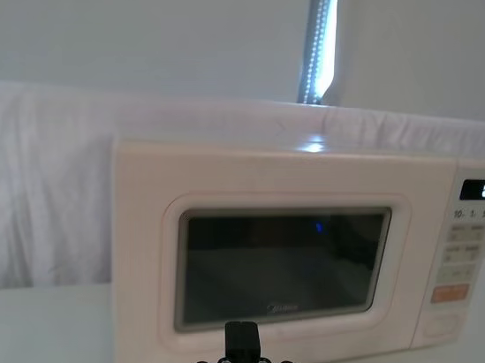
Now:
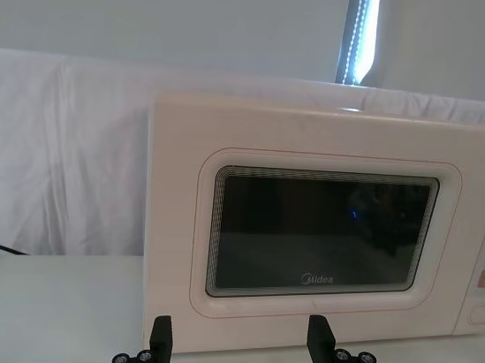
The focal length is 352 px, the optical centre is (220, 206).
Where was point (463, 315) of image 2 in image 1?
[419, 329]
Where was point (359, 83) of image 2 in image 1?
[320, 98]
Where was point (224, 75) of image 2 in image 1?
[188, 100]
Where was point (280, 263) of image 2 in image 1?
[246, 296]
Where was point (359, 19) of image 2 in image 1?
[318, 38]
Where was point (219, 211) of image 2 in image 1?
[183, 252]
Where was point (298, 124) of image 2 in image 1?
[255, 166]
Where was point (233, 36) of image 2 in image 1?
[197, 56]
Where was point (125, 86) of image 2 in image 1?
[88, 113]
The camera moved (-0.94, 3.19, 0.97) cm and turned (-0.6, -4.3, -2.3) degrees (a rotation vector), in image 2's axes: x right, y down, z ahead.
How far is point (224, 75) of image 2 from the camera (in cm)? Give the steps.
In image 1: (188, 100)
Lens distortion: small
Corrected for the turn = (188, 100) rotated by (0.6, 4.3, 2.3) degrees = (219, 96)
Parallax in y = 96 - 75 = 21 px
Pixels from centre = 96 - 206 = -110 px
Depth = (focal length · move down - pixels from centre · move ahead) / parallax = (352 · 3.19 - (-110) · 0.97) / 21 = (1122.88 - (-106.7)) / 21 = 1229.58 / 21 = 58.6 cm
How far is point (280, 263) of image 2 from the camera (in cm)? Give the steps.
In image 1: (246, 296)
Lens distortion: small
Corrected for the turn = (246, 296) rotated by (0.6, 4.3, 2.3) degrees = (269, 294)
Parallax in y = 294 - 263 = 31 px
Pixels from centre = 294 - 206 = 88 px
Depth = (focal length · move down - pixels from centre · move ahead) / parallax = (352 · 3.19 - 88 · 0.97) / 31 = (1122.88 - 85.36) / 31 = 1037.52 / 31 = 33.5 cm
